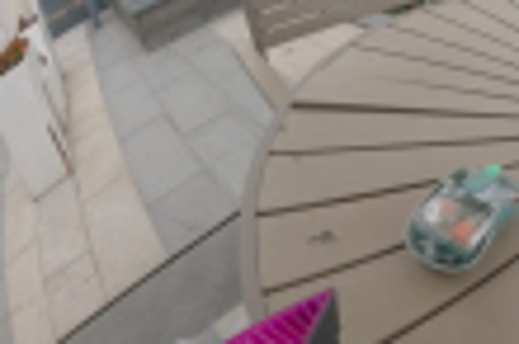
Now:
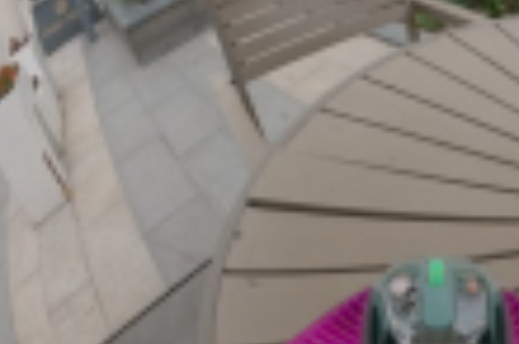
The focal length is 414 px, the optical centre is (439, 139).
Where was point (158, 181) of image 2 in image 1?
[162, 157]
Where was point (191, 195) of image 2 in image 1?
[195, 171]
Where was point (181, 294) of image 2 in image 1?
[181, 263]
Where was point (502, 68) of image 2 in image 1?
[507, 23]
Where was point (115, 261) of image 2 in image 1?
[115, 232]
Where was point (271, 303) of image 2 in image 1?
[312, 172]
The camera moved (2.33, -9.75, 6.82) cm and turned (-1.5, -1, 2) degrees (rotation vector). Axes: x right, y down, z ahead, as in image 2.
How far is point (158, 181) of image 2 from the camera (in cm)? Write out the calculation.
In image 1: (162, 157)
Lens distortion: too large to triangulate
Estimated depth ≈ 147.5 cm
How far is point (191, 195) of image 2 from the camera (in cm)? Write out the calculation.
In image 1: (195, 171)
Lens distortion: too large to triangulate
Estimated depth ≈ 141.6 cm
